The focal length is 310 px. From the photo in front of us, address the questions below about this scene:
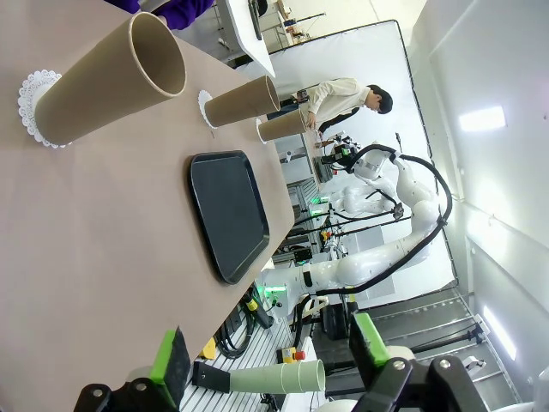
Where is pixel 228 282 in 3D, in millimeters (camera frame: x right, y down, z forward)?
(-79, 136, 589)

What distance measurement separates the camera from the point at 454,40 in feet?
8.864

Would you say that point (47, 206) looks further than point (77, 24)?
No

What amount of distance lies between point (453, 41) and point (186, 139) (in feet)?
11.831

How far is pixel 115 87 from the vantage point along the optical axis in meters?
0.214

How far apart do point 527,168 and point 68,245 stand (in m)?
3.135

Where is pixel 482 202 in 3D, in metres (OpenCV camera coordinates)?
(2.544, -0.121, 3.121)

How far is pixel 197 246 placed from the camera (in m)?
0.531

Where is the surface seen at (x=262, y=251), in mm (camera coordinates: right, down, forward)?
(-18, 106, 845)

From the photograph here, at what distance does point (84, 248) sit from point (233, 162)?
556mm

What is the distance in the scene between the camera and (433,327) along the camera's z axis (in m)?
3.707

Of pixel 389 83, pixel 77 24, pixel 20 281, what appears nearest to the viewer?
pixel 20 281

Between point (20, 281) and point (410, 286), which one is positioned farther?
point (410, 286)

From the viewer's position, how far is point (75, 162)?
296mm

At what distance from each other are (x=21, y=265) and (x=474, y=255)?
4641 millimetres

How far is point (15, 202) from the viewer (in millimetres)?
212

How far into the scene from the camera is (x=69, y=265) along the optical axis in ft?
0.865

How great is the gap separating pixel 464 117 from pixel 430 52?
3.600 feet

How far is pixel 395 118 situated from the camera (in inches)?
125.01

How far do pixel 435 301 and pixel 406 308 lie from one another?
1.651 feet

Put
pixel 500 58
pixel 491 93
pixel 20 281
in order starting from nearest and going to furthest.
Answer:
pixel 20 281, pixel 500 58, pixel 491 93

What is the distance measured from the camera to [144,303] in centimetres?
36.0

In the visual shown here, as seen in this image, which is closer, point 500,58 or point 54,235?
point 54,235
